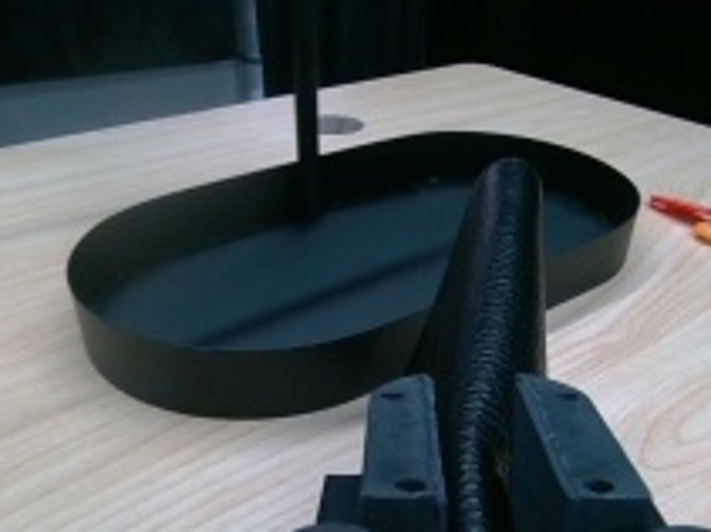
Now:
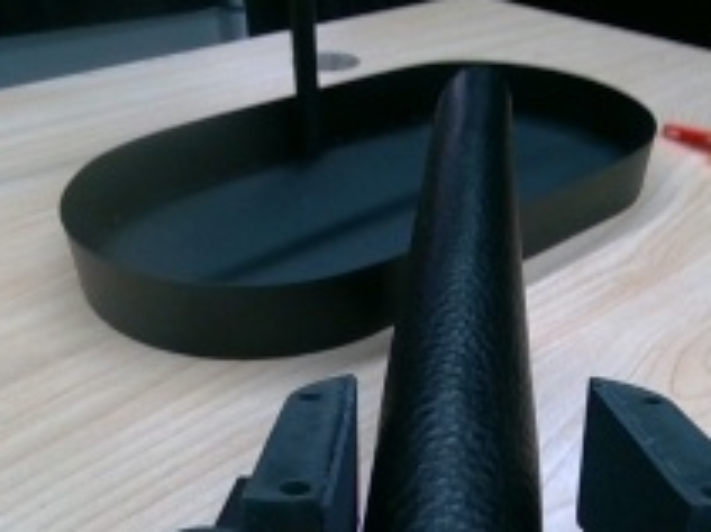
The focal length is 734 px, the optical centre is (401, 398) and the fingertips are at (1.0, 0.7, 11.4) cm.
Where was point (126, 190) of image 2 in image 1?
[131, 249]
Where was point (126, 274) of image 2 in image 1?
[124, 332]
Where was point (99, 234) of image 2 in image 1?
[100, 292]
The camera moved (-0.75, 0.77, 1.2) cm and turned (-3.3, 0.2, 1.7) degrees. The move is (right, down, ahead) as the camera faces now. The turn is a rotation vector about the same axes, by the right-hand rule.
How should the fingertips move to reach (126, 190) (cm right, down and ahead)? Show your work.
Same point in image 1: (131, 249)
Lens distortion: small, but there's too little parallax to triangulate reliably
Depth ≈ 32.3 cm
Right of the camera = (x − centre x) × depth / focal length = (126 − 401) × 32.3 / 734 = -12.1 cm
Down from the camera = (y − centre y) × depth / focal length = (190 − 398) × 32.3 / 734 = -9.2 cm
From the fingertips = (right, down, depth) − fingertips = (-12.1, -9.2, 32.3) − (1.0, 0.7, 11.4) = (-13.1, -9.9, 20.9) cm
Would closing now pinch that exact spot? no
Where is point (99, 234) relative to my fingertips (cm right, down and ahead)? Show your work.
Same point in image 1: (100, 292)
Lens distortion: small, but there's too little parallax to triangulate reliably
Depth ≈ 30.6 cm
Right of the camera = (x − centre x) × depth / focal length = (99 − 401) × 30.6 / 734 = -12.6 cm
Down from the camera = (y − centre y) × depth / focal length = (234 − 398) × 30.6 / 734 = -6.8 cm
From the fingertips = (right, down, depth) − fingertips = (-12.6, -6.8, 30.6) − (1.0, 0.7, 11.4) = (-13.6, -7.5, 19.2) cm
Would closing now pinch that exact spot? no
